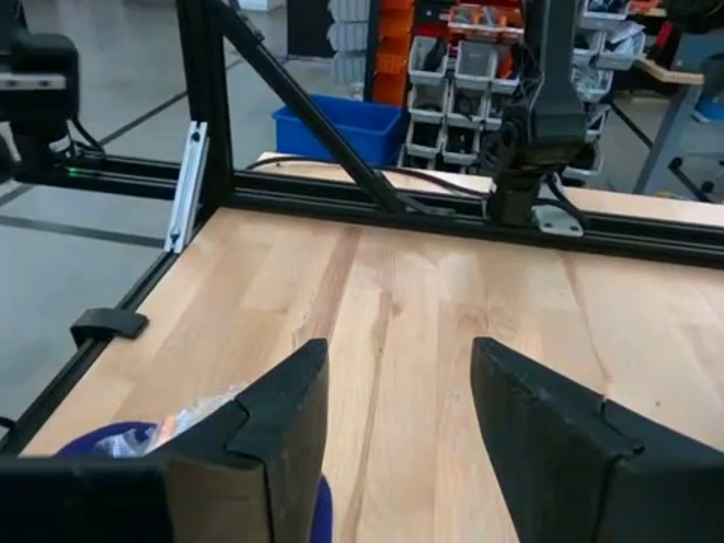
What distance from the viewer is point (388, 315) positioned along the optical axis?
46.1cm

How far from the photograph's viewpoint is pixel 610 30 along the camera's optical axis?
5.911ft

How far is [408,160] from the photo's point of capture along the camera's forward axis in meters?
2.289

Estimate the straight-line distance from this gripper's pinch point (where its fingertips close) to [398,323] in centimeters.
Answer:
34.7

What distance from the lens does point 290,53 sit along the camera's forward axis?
4.377 metres

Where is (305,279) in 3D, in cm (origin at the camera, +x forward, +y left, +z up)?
(49.9, 5.8, -0.9)

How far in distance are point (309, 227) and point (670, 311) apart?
396 millimetres

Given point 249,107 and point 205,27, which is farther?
point 249,107

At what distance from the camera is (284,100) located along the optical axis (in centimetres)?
52.4

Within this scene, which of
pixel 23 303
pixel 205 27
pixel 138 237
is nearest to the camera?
pixel 205 27

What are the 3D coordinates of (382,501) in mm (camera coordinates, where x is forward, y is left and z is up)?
(311, -13, -148)

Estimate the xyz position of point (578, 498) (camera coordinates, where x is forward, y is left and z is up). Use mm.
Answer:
(65, -29, -30)

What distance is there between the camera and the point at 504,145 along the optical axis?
520 millimetres

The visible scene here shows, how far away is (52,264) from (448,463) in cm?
195.1

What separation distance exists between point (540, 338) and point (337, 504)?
0.803ft

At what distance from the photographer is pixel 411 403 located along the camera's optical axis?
14.89 inches

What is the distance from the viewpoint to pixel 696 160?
3.135 meters

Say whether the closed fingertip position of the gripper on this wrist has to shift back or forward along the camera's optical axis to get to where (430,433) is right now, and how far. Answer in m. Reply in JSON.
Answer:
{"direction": "forward", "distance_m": 0.247}

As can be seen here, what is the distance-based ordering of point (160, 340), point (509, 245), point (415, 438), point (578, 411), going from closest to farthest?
1. point (578, 411)
2. point (415, 438)
3. point (160, 340)
4. point (509, 245)

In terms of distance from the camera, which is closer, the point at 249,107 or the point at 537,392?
the point at 537,392

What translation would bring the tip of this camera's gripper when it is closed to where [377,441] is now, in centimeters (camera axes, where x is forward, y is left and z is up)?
(23.9, -0.3, -10.2)

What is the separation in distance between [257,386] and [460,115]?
2.130 metres

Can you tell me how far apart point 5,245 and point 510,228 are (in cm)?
208.2

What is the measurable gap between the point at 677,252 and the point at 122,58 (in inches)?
187.94

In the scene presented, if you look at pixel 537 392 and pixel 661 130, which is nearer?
pixel 537 392

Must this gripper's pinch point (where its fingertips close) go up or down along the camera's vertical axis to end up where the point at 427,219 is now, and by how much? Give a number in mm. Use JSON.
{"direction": "up", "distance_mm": 81}

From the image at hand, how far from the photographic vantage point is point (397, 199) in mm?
584
